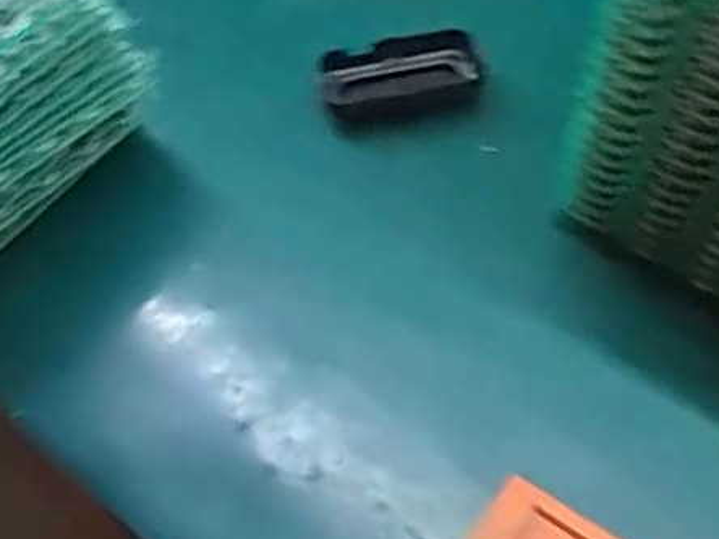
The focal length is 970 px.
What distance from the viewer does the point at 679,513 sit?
553mm

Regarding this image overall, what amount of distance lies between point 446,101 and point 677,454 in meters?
0.266

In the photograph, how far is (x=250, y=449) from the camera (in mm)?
521

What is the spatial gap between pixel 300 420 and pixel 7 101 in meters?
0.235

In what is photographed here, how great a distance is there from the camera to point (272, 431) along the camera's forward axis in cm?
52.9

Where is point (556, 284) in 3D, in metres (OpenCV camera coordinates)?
(0.117, 0.008, 0.580)

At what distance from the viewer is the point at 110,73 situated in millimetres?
568

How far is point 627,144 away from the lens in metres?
0.510

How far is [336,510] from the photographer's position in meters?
0.504

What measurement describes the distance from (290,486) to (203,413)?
0.204ft

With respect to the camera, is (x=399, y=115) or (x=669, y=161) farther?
(x=399, y=115)

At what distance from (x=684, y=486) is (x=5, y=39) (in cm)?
44.3

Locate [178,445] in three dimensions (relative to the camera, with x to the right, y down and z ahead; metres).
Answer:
(-0.096, 0.092, 0.523)

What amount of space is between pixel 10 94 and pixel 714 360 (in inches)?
16.36

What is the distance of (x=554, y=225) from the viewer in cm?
59.0

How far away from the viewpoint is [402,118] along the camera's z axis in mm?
647

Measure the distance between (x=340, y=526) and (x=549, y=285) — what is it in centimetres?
19.0

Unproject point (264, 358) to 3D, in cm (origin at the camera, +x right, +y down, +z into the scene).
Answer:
(-5.5, 5.0, 56.4)

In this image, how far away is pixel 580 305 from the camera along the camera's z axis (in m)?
0.573
